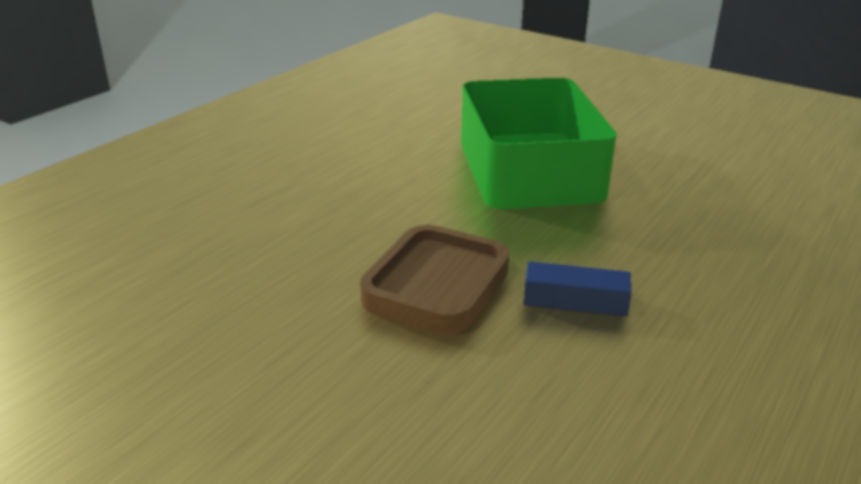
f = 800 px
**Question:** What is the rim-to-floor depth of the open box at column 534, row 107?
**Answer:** 5 cm

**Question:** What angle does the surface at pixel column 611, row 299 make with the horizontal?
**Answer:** 90°

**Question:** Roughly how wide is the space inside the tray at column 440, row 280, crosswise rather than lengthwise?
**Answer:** 6 cm

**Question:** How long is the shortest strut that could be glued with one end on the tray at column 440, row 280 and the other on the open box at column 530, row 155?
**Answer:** 7 cm

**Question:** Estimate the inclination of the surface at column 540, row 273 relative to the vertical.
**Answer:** 90°

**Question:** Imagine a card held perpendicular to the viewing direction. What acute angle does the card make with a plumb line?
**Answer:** 32°

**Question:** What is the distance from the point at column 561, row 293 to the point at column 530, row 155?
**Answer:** 14 cm

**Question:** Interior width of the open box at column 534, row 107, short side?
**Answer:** 10 cm

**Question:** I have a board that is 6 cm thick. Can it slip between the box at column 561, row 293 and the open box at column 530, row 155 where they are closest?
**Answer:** yes

